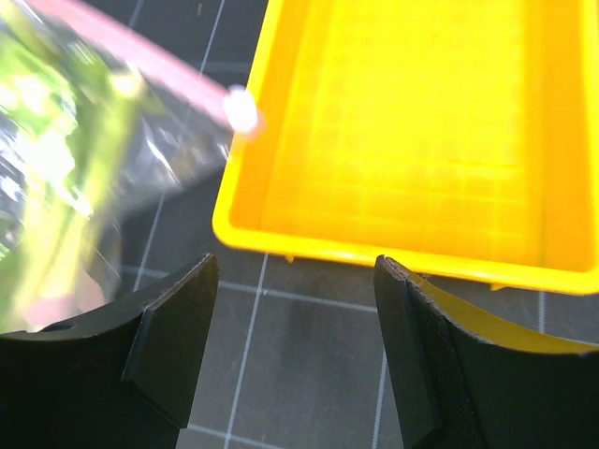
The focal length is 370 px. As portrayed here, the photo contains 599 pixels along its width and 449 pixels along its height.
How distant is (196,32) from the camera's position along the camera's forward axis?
0.393 m

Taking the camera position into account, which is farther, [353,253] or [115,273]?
[115,273]

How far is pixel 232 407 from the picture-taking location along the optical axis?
27.1cm

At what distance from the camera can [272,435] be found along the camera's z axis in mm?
261

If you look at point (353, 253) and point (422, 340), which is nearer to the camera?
point (422, 340)

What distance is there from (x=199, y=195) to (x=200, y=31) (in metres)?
0.193

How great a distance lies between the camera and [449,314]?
84mm

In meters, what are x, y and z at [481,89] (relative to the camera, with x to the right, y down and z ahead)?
(0.156, -0.116, 0.314)

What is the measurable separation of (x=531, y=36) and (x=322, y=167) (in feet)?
0.713

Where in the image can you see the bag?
(84, 159)

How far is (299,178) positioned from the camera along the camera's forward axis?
317 mm

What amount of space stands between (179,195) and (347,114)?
169 millimetres

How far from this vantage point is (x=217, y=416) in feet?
0.888

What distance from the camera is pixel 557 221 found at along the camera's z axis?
0.823 feet

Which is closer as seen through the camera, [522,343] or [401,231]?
[522,343]

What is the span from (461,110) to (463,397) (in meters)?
0.293

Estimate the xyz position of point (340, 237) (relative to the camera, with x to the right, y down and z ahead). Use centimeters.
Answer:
(3.2, 1.1, 29.6)

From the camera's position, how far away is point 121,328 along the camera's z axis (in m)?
0.074
